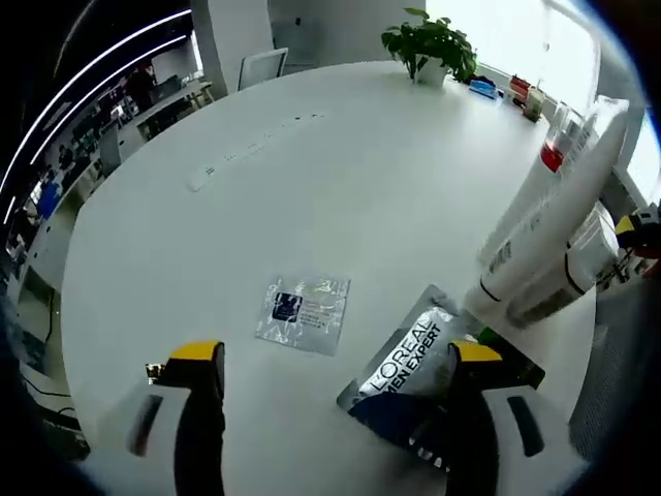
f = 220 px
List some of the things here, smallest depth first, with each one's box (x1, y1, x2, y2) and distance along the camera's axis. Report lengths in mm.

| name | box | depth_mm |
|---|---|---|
| silver L'Oreal packet | [337, 285, 467, 412] | 136 |
| clear plastic packet | [255, 276, 349, 355] | 166 |
| white power strip | [187, 113, 325, 192] | 357 |

